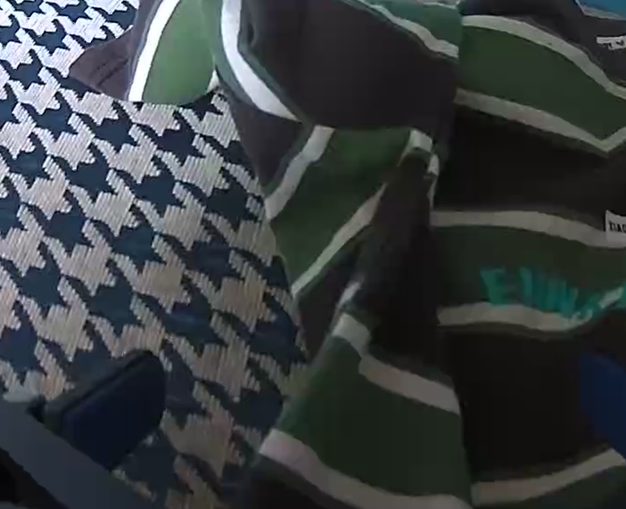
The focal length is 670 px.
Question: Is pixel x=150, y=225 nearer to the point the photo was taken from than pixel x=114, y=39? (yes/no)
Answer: yes

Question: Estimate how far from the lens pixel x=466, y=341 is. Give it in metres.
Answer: 0.194

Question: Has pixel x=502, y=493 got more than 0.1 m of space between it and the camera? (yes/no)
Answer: yes

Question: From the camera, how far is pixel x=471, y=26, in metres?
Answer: 0.220

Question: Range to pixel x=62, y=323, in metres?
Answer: 0.198

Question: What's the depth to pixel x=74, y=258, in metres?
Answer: 0.210

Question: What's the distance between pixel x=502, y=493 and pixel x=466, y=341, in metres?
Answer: 0.047

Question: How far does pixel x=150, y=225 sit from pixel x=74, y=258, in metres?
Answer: 0.028

